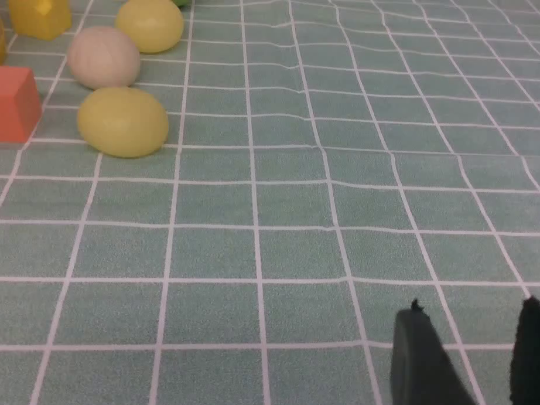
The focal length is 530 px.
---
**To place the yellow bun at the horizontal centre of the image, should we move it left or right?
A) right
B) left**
A

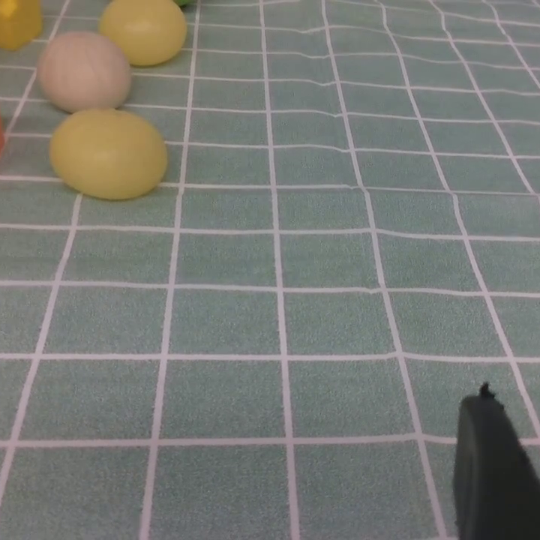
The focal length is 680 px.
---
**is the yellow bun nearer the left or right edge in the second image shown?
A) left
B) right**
A

